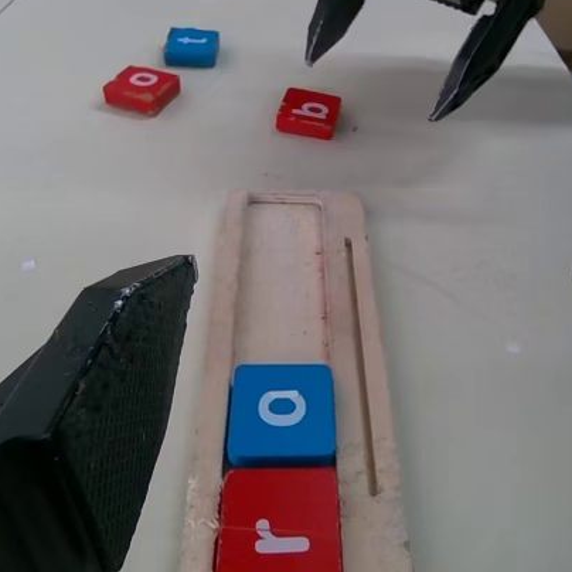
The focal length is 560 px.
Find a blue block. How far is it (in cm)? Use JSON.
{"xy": [283, 402], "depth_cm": 17.0}
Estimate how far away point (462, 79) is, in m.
0.25
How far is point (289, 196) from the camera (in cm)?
24.7
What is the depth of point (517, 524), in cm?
15.8
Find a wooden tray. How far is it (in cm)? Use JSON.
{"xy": [293, 283], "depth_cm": 21.2}
